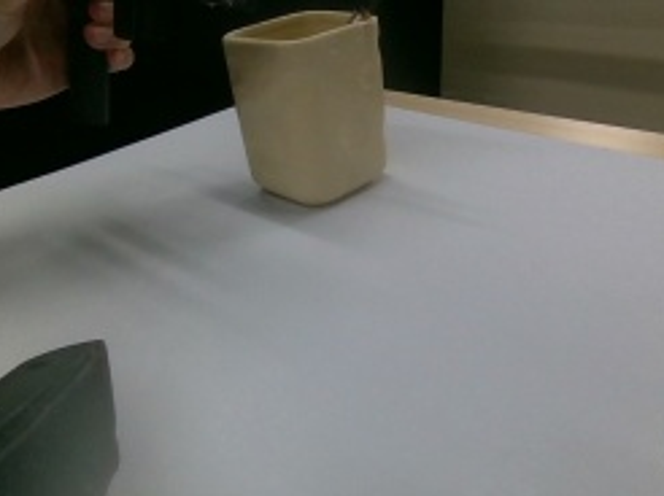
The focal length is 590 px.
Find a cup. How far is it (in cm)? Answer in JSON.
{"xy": [303, 57], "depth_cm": 34.4}
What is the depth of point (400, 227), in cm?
36.9
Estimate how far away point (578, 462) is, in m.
0.21
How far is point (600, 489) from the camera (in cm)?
20.0
